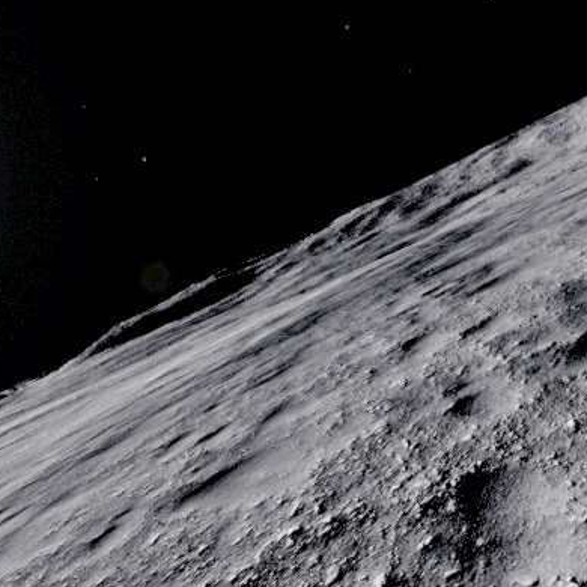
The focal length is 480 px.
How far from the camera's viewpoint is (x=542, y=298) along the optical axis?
6519 mm

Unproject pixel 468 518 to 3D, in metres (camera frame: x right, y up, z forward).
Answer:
(1.05, -1.38, 2.99)

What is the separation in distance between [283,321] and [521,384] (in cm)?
1423

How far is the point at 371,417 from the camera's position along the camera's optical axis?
5136 millimetres

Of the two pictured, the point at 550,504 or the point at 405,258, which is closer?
the point at 550,504

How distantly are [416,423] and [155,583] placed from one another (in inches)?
104

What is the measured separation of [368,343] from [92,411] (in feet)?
45.4

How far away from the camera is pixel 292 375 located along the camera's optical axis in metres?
8.69

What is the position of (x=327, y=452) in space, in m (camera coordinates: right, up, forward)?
(0.32, -1.59, 4.77)

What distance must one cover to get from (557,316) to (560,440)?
262cm

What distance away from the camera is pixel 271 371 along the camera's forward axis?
32.8 feet

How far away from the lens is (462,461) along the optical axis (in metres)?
3.62

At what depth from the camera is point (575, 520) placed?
2.64 m

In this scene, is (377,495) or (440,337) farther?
(440,337)

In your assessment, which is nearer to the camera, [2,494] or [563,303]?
[563,303]

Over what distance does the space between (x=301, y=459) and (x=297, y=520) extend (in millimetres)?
1080

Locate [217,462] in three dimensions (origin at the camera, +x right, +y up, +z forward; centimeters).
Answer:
(-96, -213, 589)

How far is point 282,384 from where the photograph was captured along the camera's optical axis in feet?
27.5

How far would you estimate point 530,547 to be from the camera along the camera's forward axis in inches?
102

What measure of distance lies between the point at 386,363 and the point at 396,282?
7935 mm

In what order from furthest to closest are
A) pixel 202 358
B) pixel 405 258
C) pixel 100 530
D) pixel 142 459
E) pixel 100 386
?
pixel 100 386, pixel 405 258, pixel 202 358, pixel 142 459, pixel 100 530

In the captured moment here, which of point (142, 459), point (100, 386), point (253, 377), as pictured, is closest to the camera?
point (142, 459)

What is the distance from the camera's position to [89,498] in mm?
6845
